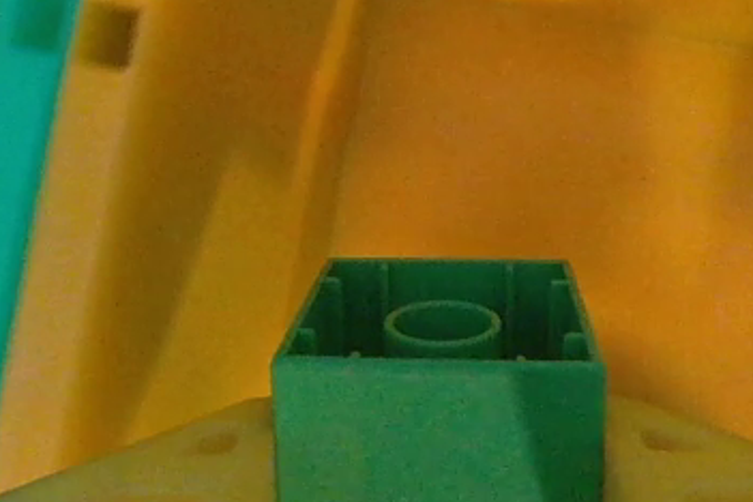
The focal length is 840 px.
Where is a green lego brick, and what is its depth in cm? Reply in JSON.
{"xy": [438, 385], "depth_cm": 7.6}
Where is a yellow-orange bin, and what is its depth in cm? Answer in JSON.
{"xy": [745, 52], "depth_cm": 14.9}
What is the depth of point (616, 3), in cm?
13.8
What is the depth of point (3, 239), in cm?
8.9
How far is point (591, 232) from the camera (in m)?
0.15
